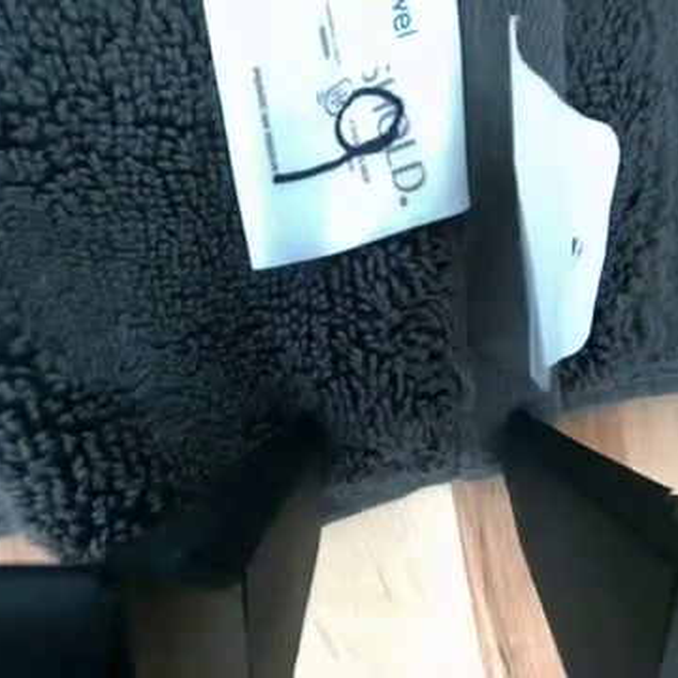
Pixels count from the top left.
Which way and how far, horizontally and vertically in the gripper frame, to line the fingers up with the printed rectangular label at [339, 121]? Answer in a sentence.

It's 0.014 metres left and 0.056 metres up.

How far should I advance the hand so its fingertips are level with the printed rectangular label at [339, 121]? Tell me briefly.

0.006 metres or so.

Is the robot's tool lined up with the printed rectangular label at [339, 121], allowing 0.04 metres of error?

no

